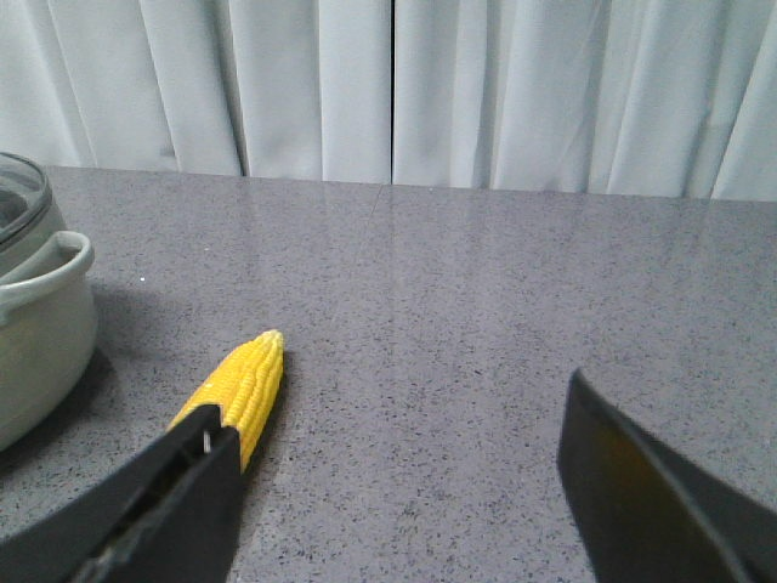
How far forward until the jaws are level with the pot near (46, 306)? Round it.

Roughly 0.24 meters ahead of the tips.

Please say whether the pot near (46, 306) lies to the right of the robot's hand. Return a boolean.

False

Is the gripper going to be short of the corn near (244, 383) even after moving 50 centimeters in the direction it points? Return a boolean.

False

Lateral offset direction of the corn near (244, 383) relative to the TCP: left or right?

That's left.

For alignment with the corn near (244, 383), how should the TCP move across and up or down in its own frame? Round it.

It's 0.09 meters left and 0.12 meters down in the gripper's frame.

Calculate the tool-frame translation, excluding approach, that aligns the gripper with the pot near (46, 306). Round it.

In gripper coordinates, pointing the fingers straight at the pot near (46, 306) calls for a shift of 0.21 meters left and 0.07 meters down.

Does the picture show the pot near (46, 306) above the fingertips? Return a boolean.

True.

